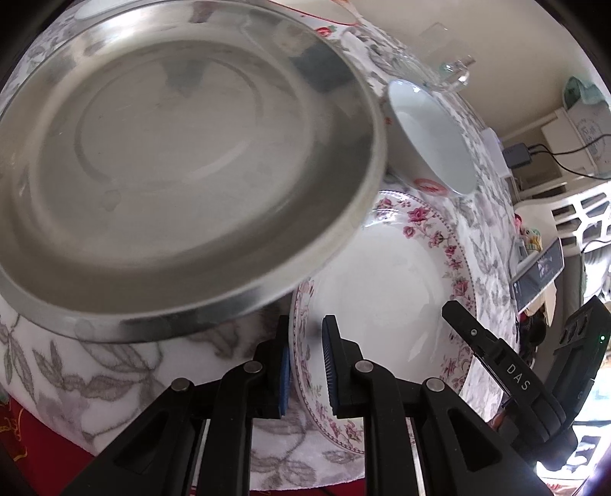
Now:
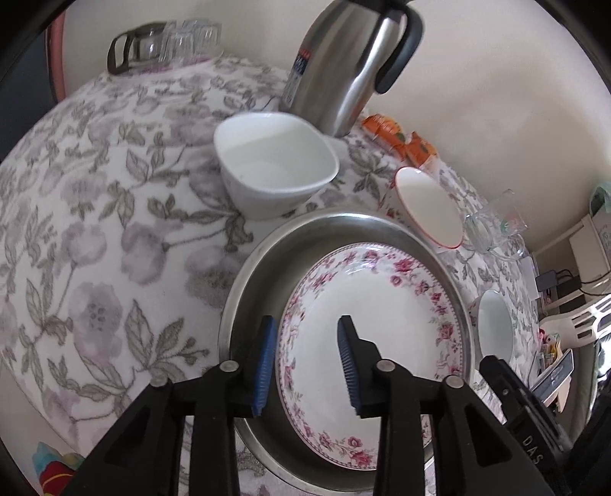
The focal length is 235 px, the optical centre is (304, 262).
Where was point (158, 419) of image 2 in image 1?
on the gripper
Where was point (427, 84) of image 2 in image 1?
out of view
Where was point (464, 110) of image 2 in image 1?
out of view
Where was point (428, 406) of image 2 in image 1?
on the gripper
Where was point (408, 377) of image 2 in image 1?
on the gripper
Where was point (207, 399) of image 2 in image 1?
on the gripper
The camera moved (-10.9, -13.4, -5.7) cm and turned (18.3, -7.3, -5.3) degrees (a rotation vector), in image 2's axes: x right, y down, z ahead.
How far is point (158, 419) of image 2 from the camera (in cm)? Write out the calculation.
In image 1: it moves with the camera, so can't triangulate
Depth by eye ≈ 4.9 cm
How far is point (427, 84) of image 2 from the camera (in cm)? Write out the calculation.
In image 1: out of view, so can't triangulate
Depth by eye ≈ 33.9 cm
